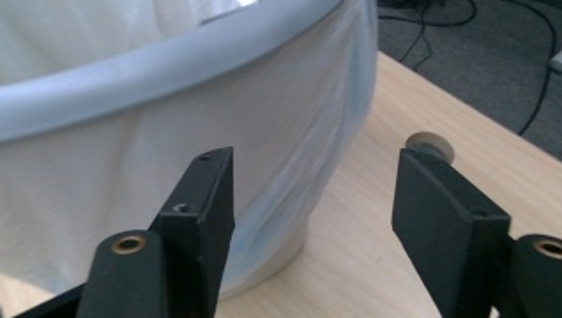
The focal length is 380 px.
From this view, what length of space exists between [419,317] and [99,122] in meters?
0.287

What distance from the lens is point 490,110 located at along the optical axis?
4.408ft

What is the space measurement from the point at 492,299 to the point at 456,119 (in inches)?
15.35

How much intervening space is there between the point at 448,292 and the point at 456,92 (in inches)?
58.27

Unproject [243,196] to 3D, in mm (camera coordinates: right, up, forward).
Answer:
(-17, -17, 173)

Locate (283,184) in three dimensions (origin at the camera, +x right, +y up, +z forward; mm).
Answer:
(1, -12, 182)

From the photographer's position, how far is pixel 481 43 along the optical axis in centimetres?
156.1

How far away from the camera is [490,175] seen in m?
0.380

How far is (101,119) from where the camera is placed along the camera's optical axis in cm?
10.9

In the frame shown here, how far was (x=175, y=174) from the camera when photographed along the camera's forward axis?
5.61 inches

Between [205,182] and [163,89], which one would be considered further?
[163,89]

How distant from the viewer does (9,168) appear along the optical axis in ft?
0.377

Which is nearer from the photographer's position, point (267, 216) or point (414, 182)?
point (414, 182)

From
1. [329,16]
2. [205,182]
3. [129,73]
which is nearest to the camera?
[205,182]

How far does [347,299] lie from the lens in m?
0.313

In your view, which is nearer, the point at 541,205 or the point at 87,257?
the point at 87,257

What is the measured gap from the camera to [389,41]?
62.09 inches

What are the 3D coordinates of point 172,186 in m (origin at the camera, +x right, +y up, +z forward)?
(-0.042, -0.011, 0.148)

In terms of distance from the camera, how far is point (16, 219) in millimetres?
138

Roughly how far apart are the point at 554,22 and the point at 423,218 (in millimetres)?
2020

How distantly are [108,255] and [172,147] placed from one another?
0.071 m

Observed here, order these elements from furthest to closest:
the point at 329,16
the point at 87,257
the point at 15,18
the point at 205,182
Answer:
1. the point at 15,18
2. the point at 87,257
3. the point at 329,16
4. the point at 205,182

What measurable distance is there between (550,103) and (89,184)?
5.268ft
